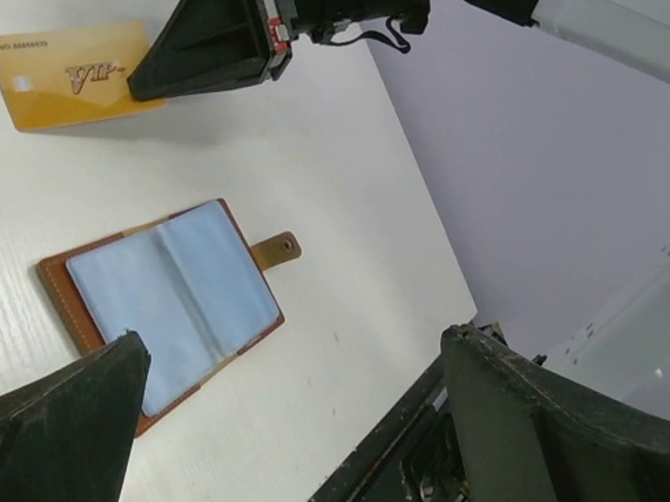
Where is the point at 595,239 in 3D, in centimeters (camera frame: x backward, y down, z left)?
(-74.7, -1.5, -35.6)

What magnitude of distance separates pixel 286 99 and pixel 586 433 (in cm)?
51.7

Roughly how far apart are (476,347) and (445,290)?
0.62 meters

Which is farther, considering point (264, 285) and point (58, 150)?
point (264, 285)

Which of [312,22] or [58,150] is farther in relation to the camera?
[312,22]

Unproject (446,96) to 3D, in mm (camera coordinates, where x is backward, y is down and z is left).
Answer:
(-804, -226, -163)

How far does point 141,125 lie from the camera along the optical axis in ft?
1.20

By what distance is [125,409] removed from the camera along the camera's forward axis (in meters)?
0.13

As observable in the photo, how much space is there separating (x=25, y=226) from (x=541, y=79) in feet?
2.24

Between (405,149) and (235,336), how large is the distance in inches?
20.06

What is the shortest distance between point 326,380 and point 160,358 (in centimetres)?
17.2

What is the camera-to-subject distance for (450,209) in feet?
2.71

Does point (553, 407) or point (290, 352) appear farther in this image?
point (290, 352)

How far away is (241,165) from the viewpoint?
0.44m

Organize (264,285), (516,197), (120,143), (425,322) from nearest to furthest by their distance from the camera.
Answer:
(120,143)
(264,285)
(425,322)
(516,197)

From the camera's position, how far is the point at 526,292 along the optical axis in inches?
31.56

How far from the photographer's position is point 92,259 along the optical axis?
286 mm

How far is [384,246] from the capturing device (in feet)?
2.02

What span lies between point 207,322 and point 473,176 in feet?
1.87

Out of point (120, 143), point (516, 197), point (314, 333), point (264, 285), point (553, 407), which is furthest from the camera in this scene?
point (516, 197)

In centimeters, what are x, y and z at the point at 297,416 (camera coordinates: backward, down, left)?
(-39.2, 12.2, 2.7)

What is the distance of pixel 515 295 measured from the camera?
809 millimetres

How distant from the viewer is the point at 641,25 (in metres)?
0.32
